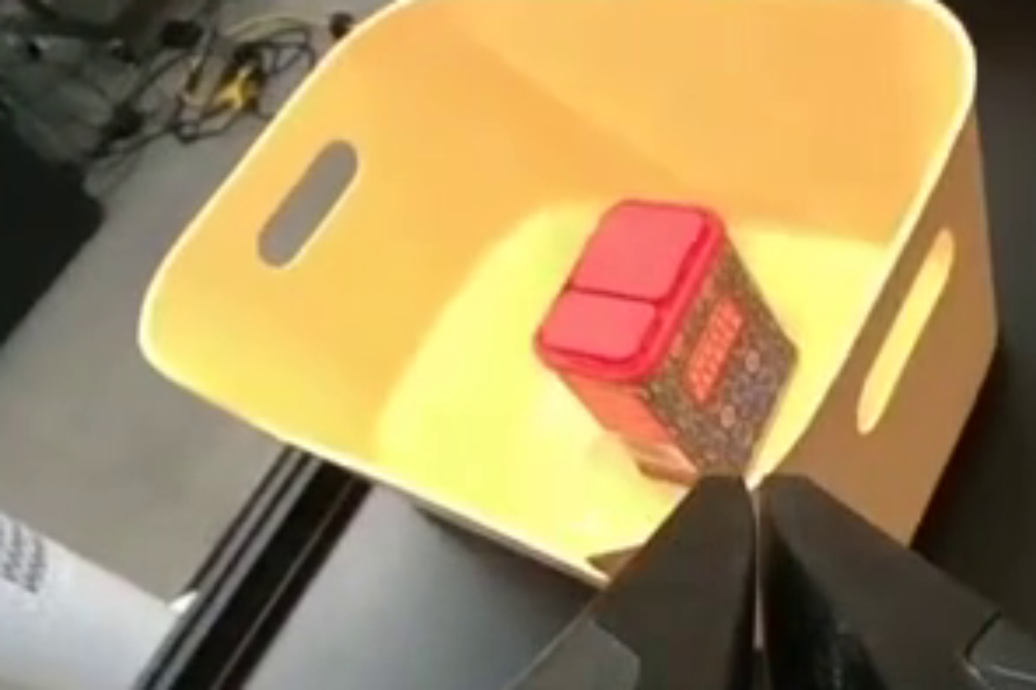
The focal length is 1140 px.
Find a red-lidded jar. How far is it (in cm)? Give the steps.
Position in the image: (659, 341)
Edge pixels: (597, 414), (748, 273)
Size in the image = sqrt((748 - 597)^2 + (414 - 273)^2) = 207 px
Real size ≈ 6.8 cm
Depth = focal length * real size / size in the image = 1140 * 6.8 / 207 = 37.4 cm
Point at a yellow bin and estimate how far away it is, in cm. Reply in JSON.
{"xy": [519, 103], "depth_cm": 47.3}
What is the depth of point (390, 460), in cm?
47.4
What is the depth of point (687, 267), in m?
0.358
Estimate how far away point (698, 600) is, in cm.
7.7
